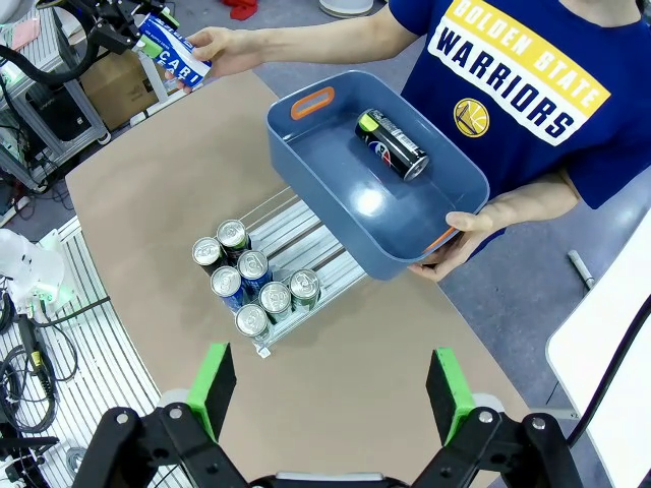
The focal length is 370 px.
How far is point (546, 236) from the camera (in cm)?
180.5
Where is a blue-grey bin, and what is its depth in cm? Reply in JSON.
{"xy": [388, 219], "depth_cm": 51.6}
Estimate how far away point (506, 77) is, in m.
0.442
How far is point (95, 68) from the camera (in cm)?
158.1
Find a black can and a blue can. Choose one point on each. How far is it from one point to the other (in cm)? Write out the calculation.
Black can: pixel (385, 139), depth ≈ 50.9 cm
Blue can: pixel (227, 287), depth ≈ 58.3 cm
Difference in the image plane ≈ 33.0 cm
Depth difference = 58.3 - 50.9 = 7.4 cm
Total distance = sqrt(difference in the image plane^2 + depth difference^2) = sqrt(33.0^2 + 7.4^2) = 33.8 cm
